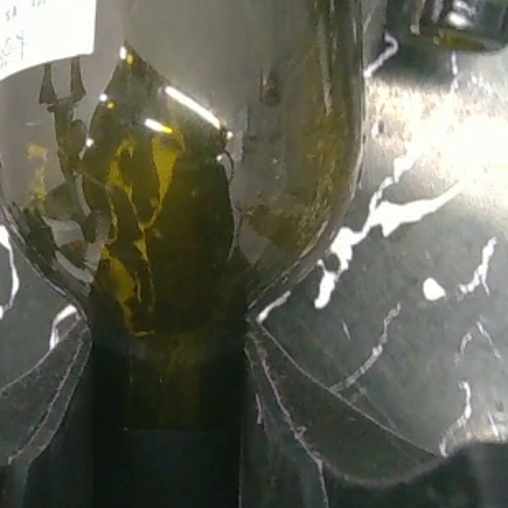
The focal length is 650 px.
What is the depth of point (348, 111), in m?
0.117
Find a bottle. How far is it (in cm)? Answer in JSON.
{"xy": [170, 88], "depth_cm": 9.9}
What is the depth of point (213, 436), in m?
0.118
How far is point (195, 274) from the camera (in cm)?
11.0
